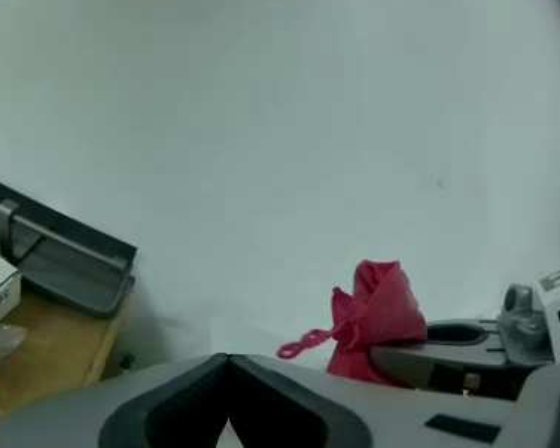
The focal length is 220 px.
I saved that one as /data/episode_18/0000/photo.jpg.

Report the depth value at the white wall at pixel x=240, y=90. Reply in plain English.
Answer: Seen from the camera, the white wall at pixel x=240, y=90 lies at a depth of 25.6 centimetres.
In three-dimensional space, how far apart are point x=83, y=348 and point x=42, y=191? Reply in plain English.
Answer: From point x=83, y=348 to point x=42, y=191 it is 22.4 centimetres.
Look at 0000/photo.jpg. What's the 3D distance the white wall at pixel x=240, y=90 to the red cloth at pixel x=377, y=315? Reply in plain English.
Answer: The estimated distance from the red cloth at pixel x=377, y=315 to the white wall at pixel x=240, y=90 is 27.7 centimetres.
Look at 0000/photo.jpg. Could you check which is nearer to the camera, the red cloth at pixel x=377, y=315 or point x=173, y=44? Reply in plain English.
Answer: Of the red cloth at pixel x=377, y=315 and point x=173, y=44, the one in front from the camera's view is the red cloth at pixel x=377, y=315.
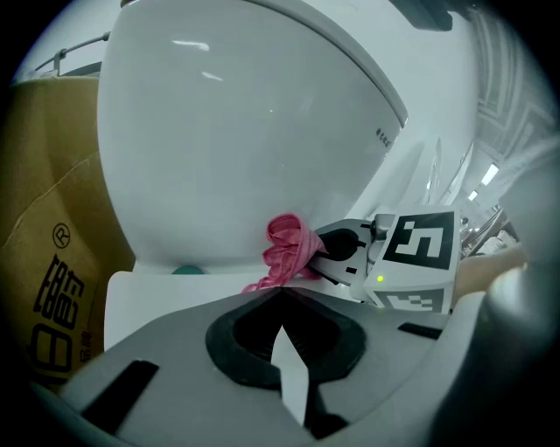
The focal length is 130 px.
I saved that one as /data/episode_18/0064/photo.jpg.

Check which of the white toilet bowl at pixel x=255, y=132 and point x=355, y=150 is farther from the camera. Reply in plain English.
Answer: Between the white toilet bowl at pixel x=255, y=132 and point x=355, y=150, the more distant from the lens is point x=355, y=150.
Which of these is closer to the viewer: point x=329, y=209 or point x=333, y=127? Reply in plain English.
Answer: Between point x=329, y=209 and point x=333, y=127, the lens is nearest to point x=333, y=127.
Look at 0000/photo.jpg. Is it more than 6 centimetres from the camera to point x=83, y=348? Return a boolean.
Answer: true
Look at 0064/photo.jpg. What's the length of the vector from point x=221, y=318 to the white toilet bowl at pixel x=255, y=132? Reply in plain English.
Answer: distance from point x=221, y=318 to the white toilet bowl at pixel x=255, y=132 is roughly 13.5 centimetres
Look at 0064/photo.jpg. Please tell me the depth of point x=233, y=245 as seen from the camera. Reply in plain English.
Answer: The z-distance from the camera to point x=233, y=245 is 18.9 centimetres.
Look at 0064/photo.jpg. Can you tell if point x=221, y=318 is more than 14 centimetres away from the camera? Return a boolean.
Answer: false
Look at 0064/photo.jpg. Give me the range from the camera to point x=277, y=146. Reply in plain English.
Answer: Seen from the camera, point x=277, y=146 lies at a depth of 11.2 centimetres.
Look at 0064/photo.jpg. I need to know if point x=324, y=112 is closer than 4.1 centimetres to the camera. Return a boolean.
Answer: false
